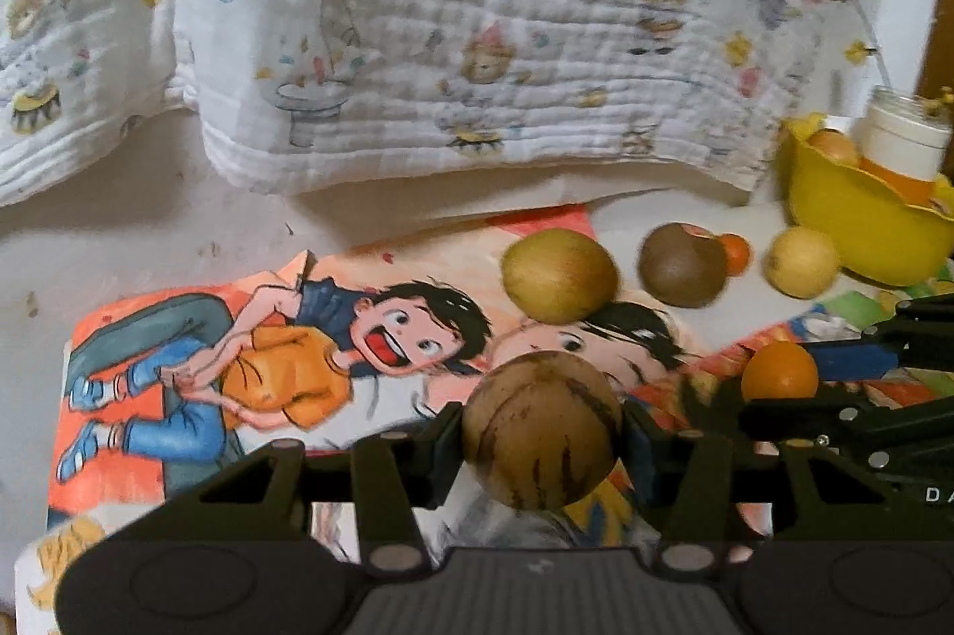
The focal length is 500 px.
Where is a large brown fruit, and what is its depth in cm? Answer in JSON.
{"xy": [542, 422], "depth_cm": 12.6}
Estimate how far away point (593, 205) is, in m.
0.39
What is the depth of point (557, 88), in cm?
27.9
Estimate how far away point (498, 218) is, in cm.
34.9
